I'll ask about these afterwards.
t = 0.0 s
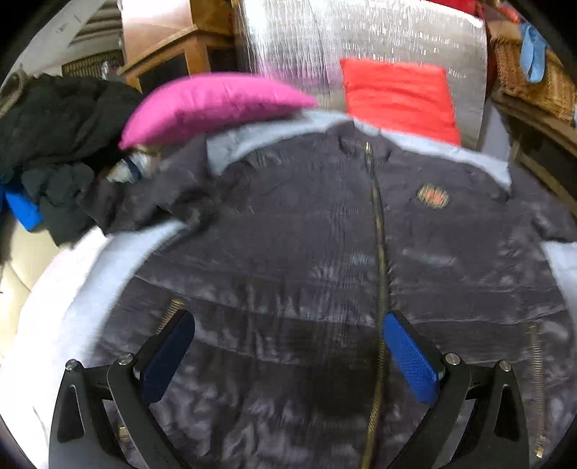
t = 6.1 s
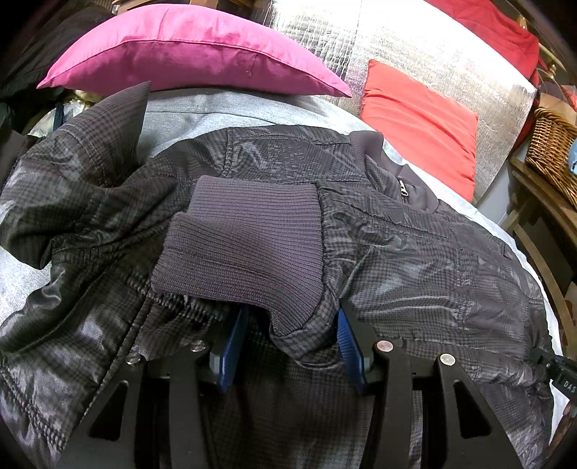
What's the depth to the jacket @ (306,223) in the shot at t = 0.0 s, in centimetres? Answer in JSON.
{"answer_cm": 25.0}
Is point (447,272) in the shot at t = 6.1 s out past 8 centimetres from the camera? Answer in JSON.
{"answer": true}
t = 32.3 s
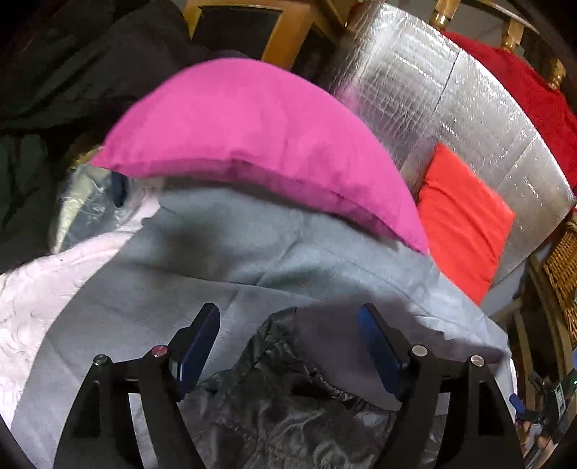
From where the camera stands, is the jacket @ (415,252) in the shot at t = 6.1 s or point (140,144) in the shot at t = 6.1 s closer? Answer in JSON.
{"answer": "jacket @ (415,252) in the shot at t = 6.1 s"}
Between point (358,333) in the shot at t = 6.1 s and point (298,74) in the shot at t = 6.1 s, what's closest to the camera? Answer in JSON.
{"answer": "point (358,333) in the shot at t = 6.1 s"}
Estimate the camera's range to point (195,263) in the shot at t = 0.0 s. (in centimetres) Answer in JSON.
{"answer_cm": 21.3}
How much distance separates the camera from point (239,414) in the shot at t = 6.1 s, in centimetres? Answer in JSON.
{"answer_cm": 8.2}
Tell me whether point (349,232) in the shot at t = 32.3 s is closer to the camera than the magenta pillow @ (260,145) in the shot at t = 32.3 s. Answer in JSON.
{"answer": false}
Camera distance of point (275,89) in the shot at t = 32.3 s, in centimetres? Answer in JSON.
{"answer_cm": 18.9}
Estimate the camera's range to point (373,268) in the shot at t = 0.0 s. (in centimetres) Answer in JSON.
{"answer_cm": 19.4}
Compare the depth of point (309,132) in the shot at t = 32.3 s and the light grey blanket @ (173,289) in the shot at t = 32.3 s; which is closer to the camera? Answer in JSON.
{"answer": "point (309,132) in the shot at t = 32.3 s"}
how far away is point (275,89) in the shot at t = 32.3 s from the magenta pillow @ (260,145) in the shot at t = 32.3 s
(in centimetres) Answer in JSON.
{"answer_cm": 7.9}
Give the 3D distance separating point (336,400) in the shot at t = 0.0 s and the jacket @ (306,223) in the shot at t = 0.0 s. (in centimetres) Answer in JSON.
{"answer_cm": 18.4}
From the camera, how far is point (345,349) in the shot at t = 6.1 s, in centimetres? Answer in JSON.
{"answer_cm": 9.1}
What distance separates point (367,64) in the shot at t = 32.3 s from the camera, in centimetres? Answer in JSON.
{"answer_cm": 46.0}
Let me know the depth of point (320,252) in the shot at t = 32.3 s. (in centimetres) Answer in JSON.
{"answer_cm": 30.2}
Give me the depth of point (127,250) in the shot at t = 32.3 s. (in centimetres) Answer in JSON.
{"answer_cm": 24.3}
